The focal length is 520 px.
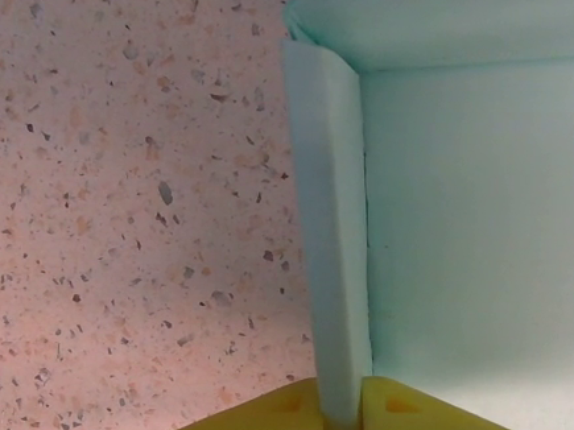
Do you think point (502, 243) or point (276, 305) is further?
point (276, 305)

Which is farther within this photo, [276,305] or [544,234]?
[276,305]

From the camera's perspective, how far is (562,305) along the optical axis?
95 millimetres

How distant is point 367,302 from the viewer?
4.15 inches

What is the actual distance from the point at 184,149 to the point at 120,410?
7.5cm

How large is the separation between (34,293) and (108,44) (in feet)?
0.232

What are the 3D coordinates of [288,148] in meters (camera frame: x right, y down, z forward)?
(0.001, -0.015, 0.114)

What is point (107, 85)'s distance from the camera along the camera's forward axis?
0.127 m

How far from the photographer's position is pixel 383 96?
0.102 m

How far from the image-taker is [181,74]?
12.0 cm

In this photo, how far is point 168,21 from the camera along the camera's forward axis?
0.389 ft

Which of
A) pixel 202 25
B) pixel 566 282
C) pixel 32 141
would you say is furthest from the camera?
pixel 32 141

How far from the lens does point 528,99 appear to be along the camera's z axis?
0.092m

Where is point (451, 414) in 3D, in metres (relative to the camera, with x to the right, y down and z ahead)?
(0.024, 0.029, 0.073)

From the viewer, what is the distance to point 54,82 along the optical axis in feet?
0.435

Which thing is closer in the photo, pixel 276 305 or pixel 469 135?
pixel 469 135

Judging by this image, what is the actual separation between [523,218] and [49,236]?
0.386 feet

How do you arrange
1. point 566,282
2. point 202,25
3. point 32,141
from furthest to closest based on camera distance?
point 32,141 > point 202,25 > point 566,282

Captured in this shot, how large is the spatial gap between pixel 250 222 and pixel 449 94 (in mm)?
52

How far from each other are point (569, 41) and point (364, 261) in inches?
2.22

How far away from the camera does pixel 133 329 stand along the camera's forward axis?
0.137 m

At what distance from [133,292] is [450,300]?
7.9cm

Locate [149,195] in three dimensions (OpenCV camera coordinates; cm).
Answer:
(-3.3, -0.5, 12.8)
